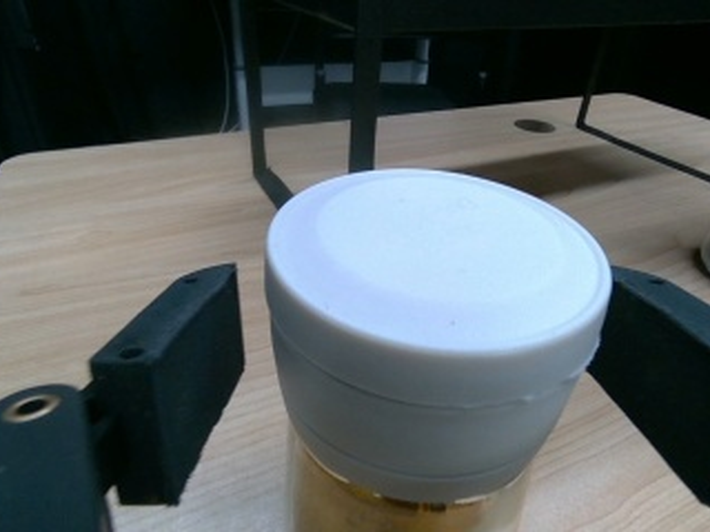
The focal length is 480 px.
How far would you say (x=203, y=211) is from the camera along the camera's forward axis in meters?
0.312

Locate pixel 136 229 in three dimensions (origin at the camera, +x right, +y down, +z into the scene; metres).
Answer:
(-0.130, -0.022, 0.290)

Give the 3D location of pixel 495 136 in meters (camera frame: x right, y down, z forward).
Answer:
(0.132, -0.122, 0.448)

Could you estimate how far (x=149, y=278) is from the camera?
25.0 centimetres

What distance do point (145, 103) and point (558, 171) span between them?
163.0 centimetres

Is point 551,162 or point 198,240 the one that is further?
point 551,162

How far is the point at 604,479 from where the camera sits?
16.3cm

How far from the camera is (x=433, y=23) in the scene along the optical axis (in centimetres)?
19.1

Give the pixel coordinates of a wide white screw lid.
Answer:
[435, 291]

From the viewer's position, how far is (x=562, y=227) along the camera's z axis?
85 mm

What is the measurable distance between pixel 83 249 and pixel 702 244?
1.157ft

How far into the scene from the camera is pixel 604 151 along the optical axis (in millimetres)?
425

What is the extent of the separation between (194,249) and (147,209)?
2.43 inches

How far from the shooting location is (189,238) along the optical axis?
28.4 centimetres

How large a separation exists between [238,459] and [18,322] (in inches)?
5.14

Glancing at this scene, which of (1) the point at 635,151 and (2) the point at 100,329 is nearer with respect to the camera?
(2) the point at 100,329

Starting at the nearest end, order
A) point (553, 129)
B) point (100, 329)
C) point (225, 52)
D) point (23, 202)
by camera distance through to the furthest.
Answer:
point (100, 329)
point (23, 202)
point (553, 129)
point (225, 52)

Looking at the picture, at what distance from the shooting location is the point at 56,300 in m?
0.232
